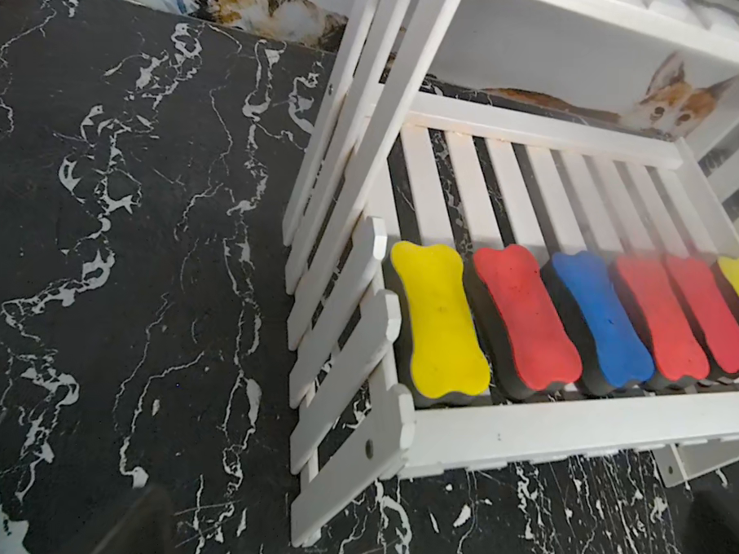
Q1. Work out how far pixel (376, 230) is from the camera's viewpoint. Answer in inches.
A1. 9.1 in

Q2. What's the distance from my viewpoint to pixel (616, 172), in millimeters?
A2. 371 mm

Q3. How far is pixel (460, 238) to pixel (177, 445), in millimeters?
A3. 195 mm

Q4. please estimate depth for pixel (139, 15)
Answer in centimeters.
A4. 49.1 cm

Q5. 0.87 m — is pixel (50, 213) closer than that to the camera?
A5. Yes

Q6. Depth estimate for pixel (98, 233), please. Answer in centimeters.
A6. 38.3 cm

